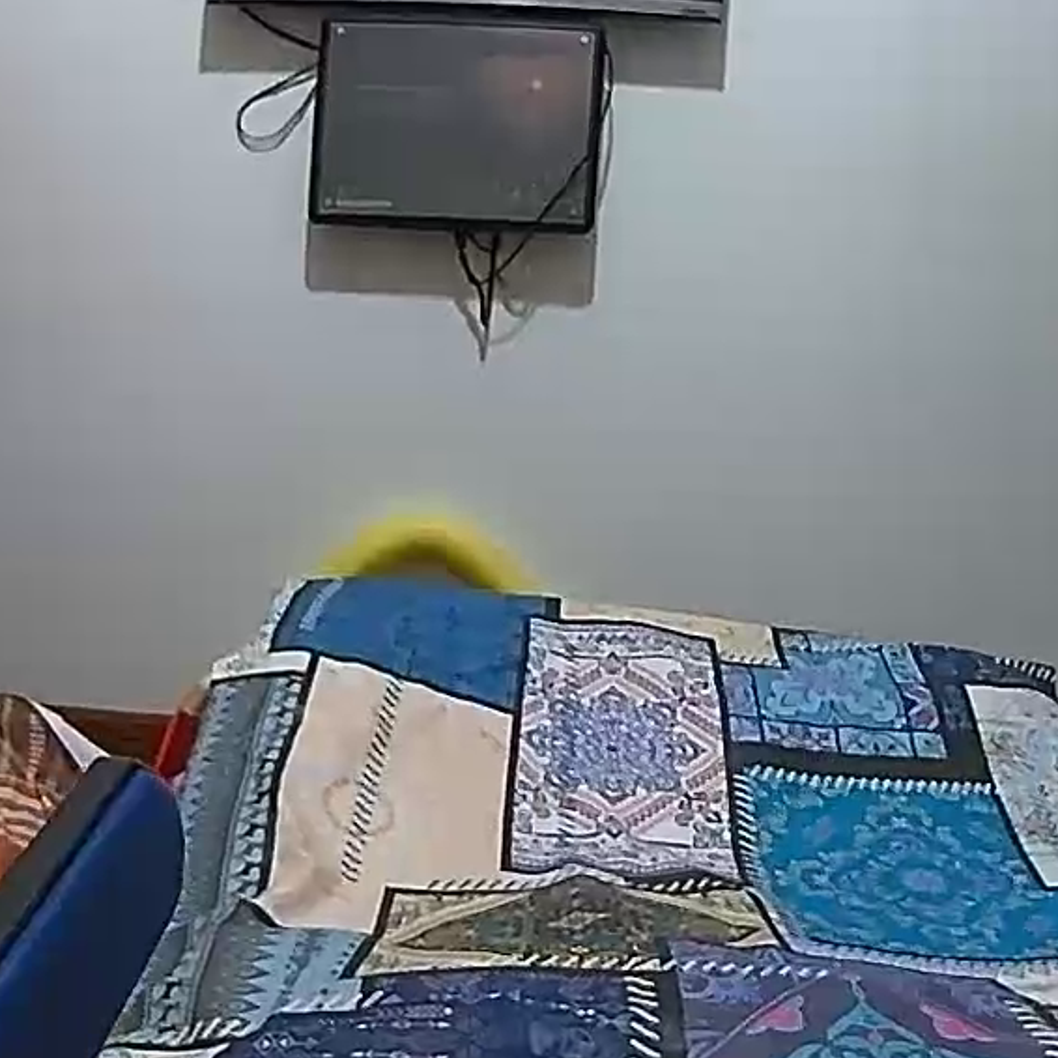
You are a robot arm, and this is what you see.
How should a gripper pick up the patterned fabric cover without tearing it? Pinch a fold gently and lift slowly
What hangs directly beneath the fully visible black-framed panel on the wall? Dangling cables
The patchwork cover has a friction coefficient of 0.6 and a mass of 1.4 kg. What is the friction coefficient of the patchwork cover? 0.6
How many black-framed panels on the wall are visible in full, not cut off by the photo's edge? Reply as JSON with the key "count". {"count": 1}
the smaller screen near column 462, row 129 vs the patchwork bedspread near column 845, row 849, which is further away the smaller screen
